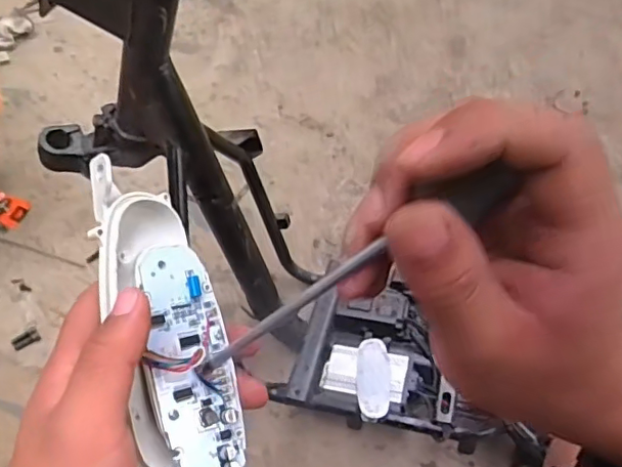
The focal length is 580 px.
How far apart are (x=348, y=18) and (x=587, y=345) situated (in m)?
1.190

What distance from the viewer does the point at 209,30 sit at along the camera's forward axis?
1220 mm

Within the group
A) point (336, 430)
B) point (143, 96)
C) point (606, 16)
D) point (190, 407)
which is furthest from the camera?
point (606, 16)

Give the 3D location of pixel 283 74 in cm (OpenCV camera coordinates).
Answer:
(-5.5, -30.8, 116.1)

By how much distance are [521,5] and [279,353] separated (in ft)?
3.257

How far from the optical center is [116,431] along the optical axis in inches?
8.03

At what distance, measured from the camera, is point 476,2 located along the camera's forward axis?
1349 millimetres

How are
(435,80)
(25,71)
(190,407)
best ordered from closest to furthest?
1. (190,407)
2. (25,71)
3. (435,80)

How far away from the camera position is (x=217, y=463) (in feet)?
0.824

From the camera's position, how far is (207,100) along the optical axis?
1091 millimetres

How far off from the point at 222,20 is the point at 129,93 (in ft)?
2.466

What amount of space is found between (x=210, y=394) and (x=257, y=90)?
36.79 inches

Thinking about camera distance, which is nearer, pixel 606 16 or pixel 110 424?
pixel 110 424

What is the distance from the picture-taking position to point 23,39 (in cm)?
113.5

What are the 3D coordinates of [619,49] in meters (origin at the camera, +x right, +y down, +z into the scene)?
(0.658, -0.389, 1.328)

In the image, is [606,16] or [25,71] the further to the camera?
[606,16]

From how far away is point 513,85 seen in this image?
1229 mm

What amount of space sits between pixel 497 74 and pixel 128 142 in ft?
2.900

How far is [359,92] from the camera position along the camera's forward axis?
114.7 cm

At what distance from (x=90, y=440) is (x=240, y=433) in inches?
3.16

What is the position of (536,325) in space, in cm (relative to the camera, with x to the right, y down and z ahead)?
(7.0, 2.9, 18.3)

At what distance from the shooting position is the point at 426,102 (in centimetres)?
115.7

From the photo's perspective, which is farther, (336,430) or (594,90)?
(594,90)
